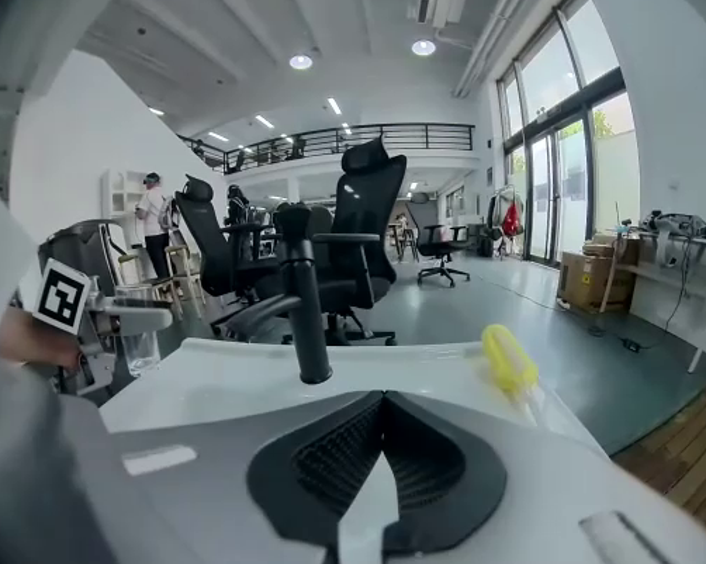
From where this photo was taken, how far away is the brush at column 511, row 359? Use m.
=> 0.19 metres
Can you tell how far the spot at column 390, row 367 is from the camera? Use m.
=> 0.28 metres
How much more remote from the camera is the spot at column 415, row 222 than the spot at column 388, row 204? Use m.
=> 1.43 metres
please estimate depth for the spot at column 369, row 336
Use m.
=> 0.97 metres
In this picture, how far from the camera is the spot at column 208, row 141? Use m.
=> 5.70 metres
